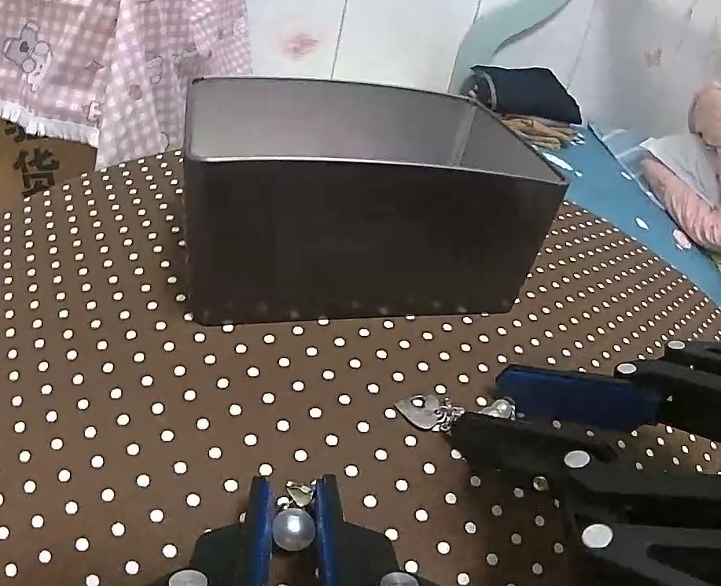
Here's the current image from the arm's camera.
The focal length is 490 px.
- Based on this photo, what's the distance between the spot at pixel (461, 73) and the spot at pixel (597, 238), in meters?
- 1.343 m.
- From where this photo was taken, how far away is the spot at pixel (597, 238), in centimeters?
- 30.8 cm.
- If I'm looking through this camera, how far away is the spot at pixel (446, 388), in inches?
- 7.0 in.
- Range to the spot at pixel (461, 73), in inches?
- 57.3 in.
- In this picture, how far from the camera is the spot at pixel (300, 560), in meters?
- 0.117 m.
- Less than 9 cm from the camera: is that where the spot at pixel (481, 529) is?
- Nope.
